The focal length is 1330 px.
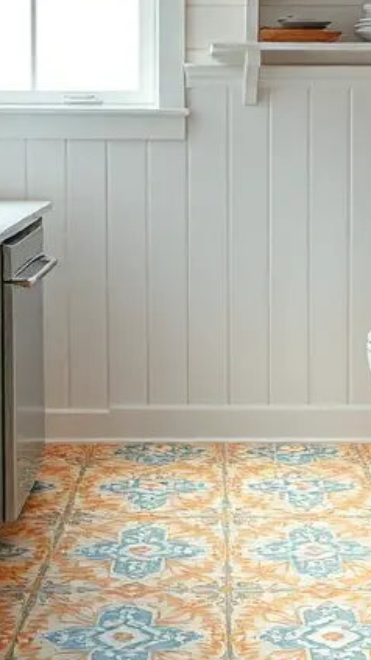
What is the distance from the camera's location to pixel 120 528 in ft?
12.6

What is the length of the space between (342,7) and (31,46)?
1099 millimetres

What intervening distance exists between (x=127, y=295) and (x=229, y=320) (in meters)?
0.38

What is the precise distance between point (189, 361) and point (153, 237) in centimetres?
46

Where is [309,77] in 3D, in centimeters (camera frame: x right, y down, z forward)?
(43, -88, 456)

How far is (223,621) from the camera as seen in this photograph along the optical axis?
317 centimetres

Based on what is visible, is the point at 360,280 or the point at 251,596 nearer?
the point at 251,596

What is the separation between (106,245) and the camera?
469 cm

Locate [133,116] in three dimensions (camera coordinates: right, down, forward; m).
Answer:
(-0.18, -0.74, 4.58)

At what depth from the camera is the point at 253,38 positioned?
435cm

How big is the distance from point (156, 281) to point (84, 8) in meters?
1.00

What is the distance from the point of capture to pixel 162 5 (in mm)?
4526

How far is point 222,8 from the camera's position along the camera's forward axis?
455 cm

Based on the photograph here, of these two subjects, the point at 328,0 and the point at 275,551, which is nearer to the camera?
the point at 275,551

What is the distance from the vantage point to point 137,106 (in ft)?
15.2

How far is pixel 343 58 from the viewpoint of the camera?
4532 mm

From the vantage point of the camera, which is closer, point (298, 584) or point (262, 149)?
point (298, 584)

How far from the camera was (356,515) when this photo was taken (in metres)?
3.94

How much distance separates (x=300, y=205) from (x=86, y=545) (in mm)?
1554

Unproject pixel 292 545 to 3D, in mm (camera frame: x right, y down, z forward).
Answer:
(295, 589, 3701)

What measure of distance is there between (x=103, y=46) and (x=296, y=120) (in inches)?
28.9
